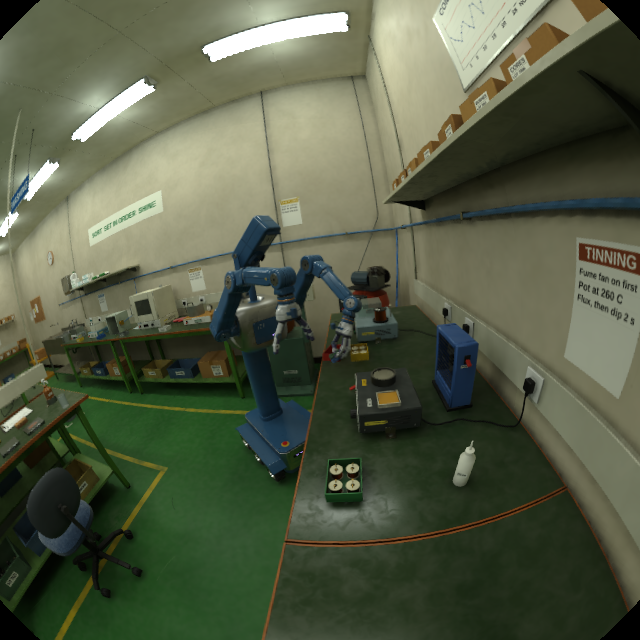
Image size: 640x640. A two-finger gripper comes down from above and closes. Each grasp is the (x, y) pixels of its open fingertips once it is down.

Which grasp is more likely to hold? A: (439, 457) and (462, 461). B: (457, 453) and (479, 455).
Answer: B

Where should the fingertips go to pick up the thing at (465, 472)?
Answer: [[457, 454], [478, 457]]

